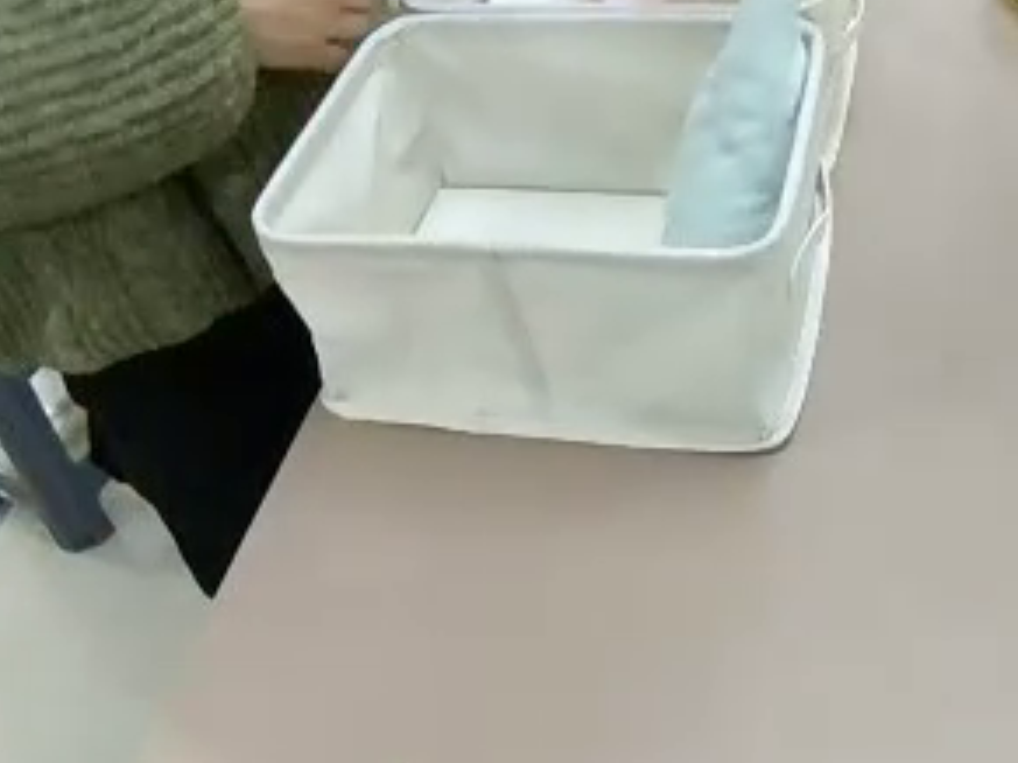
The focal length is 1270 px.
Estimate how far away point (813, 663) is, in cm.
59.2
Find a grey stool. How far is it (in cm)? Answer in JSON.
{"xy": [57, 467], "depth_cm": 174.4}
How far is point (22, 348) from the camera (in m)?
0.754
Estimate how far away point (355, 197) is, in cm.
73.0
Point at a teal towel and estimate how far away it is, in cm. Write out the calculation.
Location: (736, 152)
Edges: (701, 88), (796, 109)
Size in the image = √((796 - 701)² + (109 - 88)²) = 97 px
Actual size ≈ 5.2 cm
Depth = focal length × actual size / size in the image = 1270 × 5.2 / 97 = 68.1 cm
